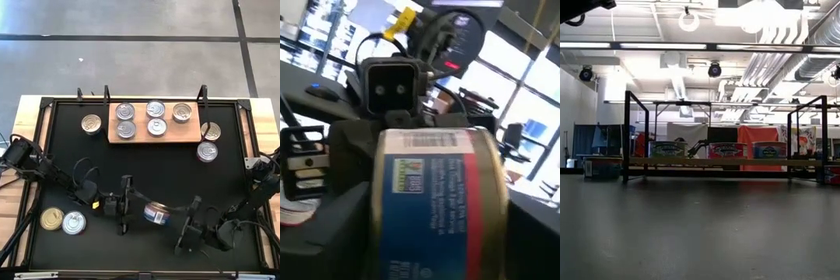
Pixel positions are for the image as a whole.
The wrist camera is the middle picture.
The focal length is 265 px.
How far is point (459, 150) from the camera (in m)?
0.091
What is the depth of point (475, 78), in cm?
395.4
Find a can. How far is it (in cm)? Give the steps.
Position in the image: (382, 219)
Endpoints: (371, 210), (506, 210)
Apparent size = 506 - 371 = 135 px
Actual size: about 4.3 cm
Distance = focal length * actual size / apparent size = 265 * 4.3 / 135 = 8.4 cm
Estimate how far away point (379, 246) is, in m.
0.083
